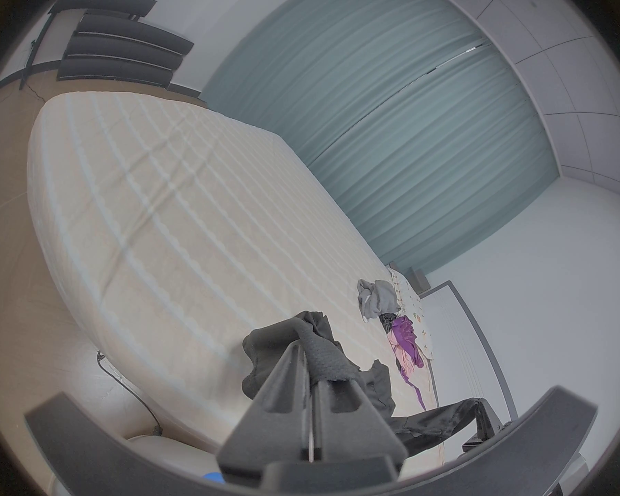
What distance separates the point at (x=453, y=298) from the camera?

~123.7 cm

I need to know which of the point at (x=266, y=143) and the point at (x=314, y=246) is farther from the camera.

the point at (x=266, y=143)

I'd like the distance from the camera to the point at (x=223, y=151).

~52.4 cm

Work out which of the point at (x=371, y=340) and the point at (x=203, y=366) is closer to the camera.

the point at (x=203, y=366)

How far does the camera sit from the point at (x=454, y=281)?

~140.3 cm

distance the point at (x=203, y=366) and the point at (x=454, y=281)

~196.4 cm

Checking: how far is the point at (x=266, y=143) from the point at (x=453, y=298)?

~184.1 cm

